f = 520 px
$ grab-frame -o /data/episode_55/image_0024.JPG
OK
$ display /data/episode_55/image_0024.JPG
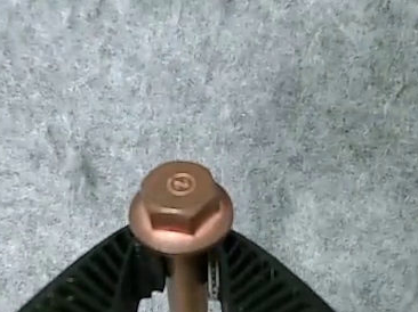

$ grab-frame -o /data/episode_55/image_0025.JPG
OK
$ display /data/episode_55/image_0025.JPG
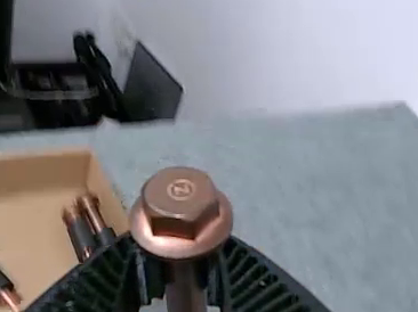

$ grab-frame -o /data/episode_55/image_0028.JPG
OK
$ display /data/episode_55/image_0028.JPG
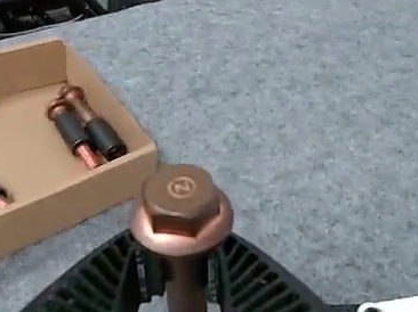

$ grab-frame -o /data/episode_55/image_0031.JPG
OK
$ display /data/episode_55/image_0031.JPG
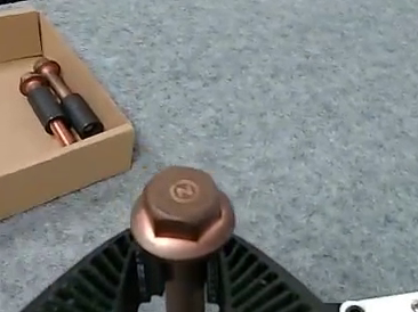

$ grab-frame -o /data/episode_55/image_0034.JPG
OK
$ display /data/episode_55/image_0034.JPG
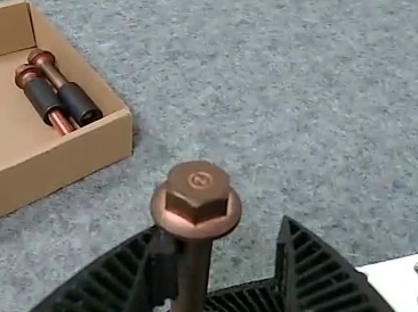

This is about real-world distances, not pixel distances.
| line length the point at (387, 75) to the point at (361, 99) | 3.9 cm. |
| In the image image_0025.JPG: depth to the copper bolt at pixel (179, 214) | 11.1 cm. |
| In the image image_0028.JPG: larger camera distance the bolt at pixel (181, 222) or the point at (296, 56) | The point at (296, 56). |
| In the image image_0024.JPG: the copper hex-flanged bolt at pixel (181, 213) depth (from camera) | 10.9 cm. |
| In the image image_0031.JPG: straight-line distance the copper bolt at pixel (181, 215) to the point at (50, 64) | 31.2 cm. |
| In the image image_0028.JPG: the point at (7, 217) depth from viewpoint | 29.9 cm. |
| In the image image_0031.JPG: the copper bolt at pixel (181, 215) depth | 10.9 cm. |
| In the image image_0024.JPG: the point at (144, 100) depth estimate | 18.2 cm. |
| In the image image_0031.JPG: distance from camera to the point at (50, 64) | 38.8 cm. |
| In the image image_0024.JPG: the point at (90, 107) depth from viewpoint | 18.2 cm. |
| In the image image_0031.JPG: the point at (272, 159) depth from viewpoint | 38.3 cm. |
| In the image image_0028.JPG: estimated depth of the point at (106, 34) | 52.8 cm. |
